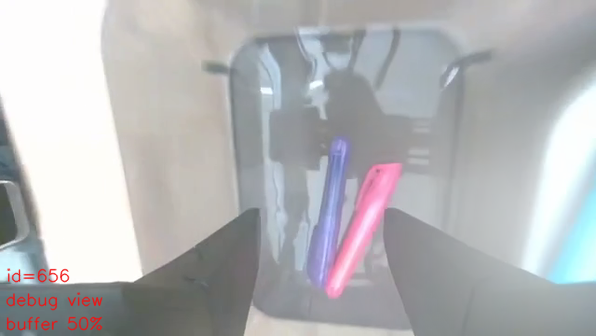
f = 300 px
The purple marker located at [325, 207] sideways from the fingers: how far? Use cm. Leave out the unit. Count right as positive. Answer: 0.6
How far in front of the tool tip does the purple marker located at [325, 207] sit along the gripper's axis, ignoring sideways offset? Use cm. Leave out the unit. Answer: 5.7
